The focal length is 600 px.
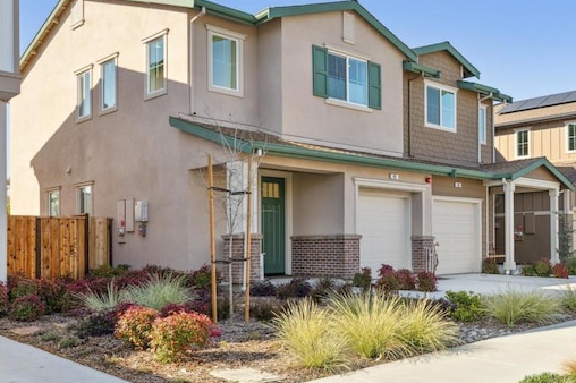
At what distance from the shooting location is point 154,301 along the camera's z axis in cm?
954

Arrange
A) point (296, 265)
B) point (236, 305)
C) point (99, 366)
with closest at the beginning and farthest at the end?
point (99, 366)
point (236, 305)
point (296, 265)

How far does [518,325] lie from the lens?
9.32m

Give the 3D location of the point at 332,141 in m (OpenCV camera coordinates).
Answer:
(1.21, -1.36, 16.26)

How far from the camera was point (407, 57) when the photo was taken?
18527 millimetres

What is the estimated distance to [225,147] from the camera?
1178cm

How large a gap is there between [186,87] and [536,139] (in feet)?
59.8

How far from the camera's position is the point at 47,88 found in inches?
791

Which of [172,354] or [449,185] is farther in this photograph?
[449,185]

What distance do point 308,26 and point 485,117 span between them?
970 centimetres

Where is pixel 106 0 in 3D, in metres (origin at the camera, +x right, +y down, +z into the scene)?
(-5.10, -5.37, 17.22)

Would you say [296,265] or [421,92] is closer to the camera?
[296,265]

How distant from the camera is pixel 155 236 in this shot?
48.6 feet

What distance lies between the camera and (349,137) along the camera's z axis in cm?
1674

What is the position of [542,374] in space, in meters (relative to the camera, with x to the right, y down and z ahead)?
(2.50, 1.80, 5.84)

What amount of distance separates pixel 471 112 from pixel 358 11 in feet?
22.3

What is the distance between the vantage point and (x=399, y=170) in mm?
16280

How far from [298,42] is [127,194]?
5952 millimetres

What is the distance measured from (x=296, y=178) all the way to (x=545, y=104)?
53.3 feet

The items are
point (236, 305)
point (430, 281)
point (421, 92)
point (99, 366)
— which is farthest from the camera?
point (421, 92)

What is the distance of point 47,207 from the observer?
64.7 feet

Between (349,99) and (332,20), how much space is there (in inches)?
85.5
